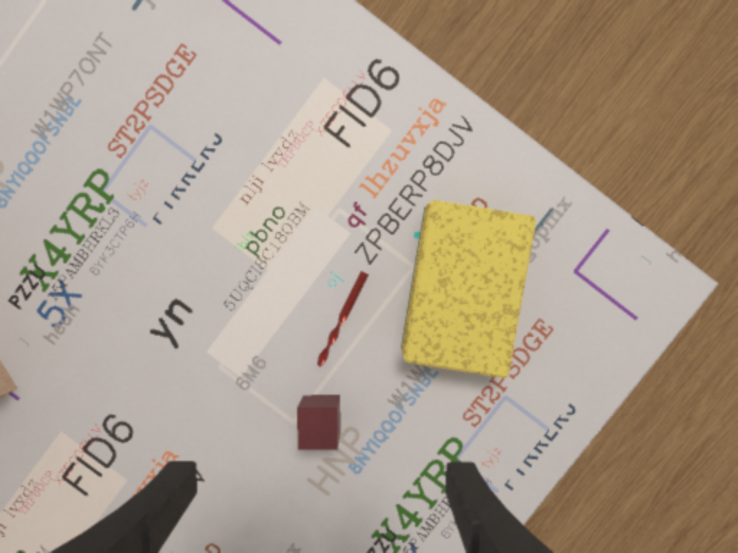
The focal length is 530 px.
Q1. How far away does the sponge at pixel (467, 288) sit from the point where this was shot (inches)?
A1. 13.5 inches

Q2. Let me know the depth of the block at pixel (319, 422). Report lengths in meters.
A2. 0.358 meters

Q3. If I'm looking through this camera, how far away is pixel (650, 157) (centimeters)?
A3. 126.3 centimeters

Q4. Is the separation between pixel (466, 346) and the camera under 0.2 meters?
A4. no

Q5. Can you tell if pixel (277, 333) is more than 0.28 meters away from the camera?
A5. yes

